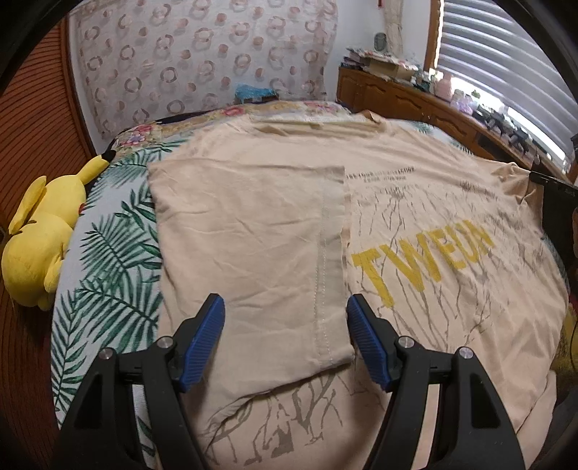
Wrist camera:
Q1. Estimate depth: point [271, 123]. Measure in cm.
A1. 28.4

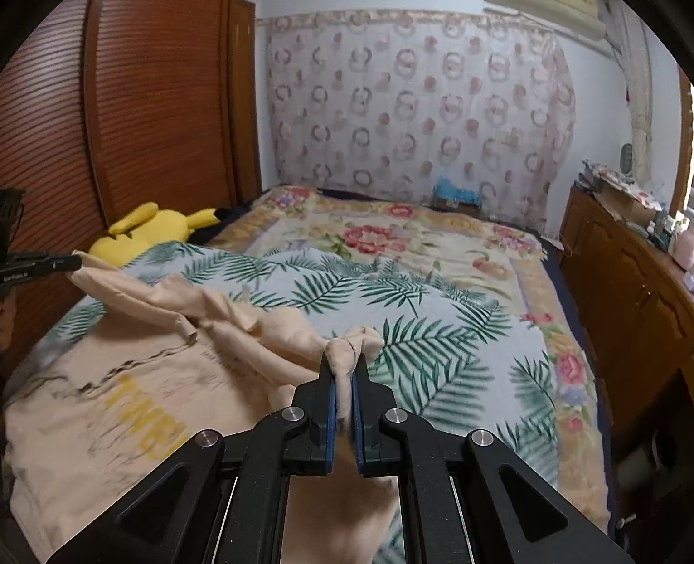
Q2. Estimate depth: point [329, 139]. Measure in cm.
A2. 189.0

